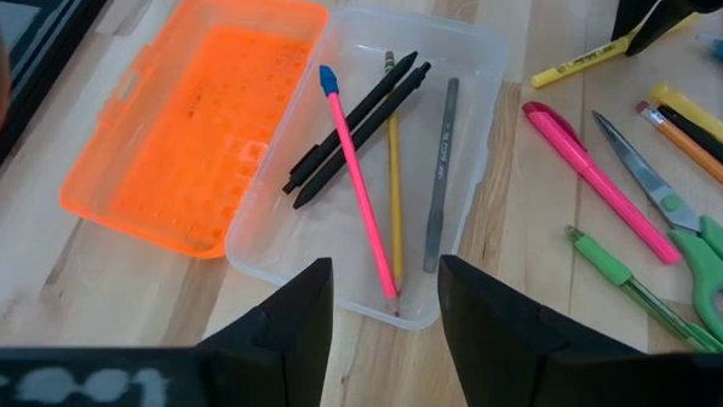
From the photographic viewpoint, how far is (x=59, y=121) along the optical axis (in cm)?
33.1

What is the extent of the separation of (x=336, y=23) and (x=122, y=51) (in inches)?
8.24

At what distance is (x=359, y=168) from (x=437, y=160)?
0.059 metres

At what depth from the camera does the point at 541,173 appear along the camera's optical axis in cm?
27.3

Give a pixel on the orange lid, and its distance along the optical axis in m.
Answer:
[194,131], 0.309 m

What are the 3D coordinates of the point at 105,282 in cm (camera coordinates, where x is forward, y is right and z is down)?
(27.0, -18.0, 5.6)

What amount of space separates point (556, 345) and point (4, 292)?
0.360 m

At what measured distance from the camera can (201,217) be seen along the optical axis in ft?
0.914

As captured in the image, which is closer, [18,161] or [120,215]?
[120,215]

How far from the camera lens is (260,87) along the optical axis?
1.051 feet

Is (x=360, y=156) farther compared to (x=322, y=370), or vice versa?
(x=360, y=156)

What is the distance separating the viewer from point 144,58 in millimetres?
311

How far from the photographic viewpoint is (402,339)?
0.784 ft

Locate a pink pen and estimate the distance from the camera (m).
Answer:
(592, 179), 0.262 m

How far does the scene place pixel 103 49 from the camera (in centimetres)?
36.1

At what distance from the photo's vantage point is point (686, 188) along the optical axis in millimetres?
260

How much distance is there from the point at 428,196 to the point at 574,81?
0.490 feet

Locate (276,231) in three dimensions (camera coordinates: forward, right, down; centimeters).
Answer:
(26.7, -5.8, 1.9)
